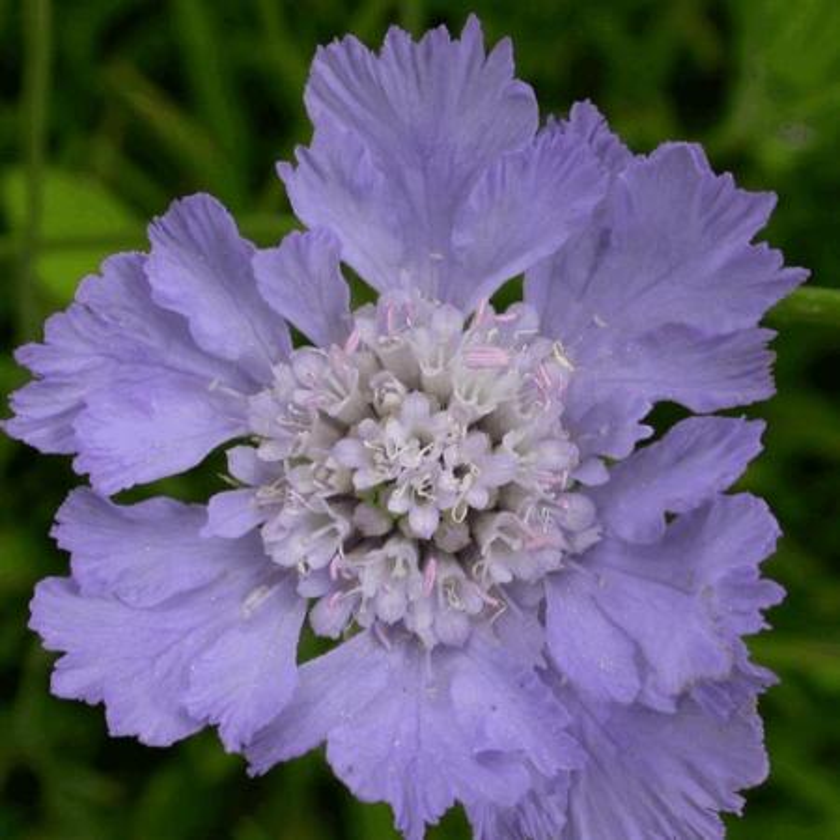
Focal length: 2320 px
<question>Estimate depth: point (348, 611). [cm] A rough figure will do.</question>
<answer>Roughly 16 cm.</answer>
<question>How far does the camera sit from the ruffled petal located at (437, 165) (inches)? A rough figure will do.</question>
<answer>The ruffled petal located at (437, 165) sits about 6 in away.</answer>
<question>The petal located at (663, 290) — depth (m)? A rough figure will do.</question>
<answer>The depth is 0.16 m.</answer>
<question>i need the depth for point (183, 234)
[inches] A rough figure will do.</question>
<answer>Its depth is about 6 in.</answer>
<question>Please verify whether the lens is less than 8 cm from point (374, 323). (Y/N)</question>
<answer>N</answer>
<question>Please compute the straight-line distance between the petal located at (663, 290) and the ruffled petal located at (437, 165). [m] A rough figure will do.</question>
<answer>Roughly 0.02 m.</answer>
